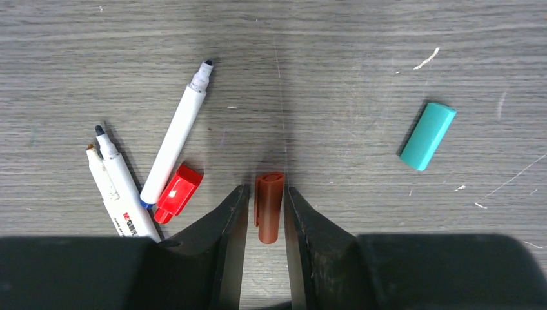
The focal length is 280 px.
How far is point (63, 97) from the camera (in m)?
0.13
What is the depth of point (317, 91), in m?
0.13
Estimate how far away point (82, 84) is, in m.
0.13
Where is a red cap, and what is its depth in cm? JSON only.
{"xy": [177, 192], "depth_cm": 13.8}
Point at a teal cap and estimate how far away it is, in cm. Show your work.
Position in the image: (427, 135)
Edge pixels: (410, 166), (443, 105)
Span in pixels = sqrt((443 - 410)^2 + (166 - 105)^2) = 69 px
Real span ≈ 3.0 cm
Distance = focal length * real span / span in pixels = 280 * 3.0 / 69 = 12.2 cm
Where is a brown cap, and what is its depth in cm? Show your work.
Position in the image: (269, 206)
Edge pixels: (254, 207), (280, 208)
Span in pixels = sqrt((280 - 254)^2 + (208 - 207)^2) = 26 px
Real span ≈ 1.4 cm
Distance = focal length * real span / span in pixels = 280 * 1.4 / 26 = 15.1 cm
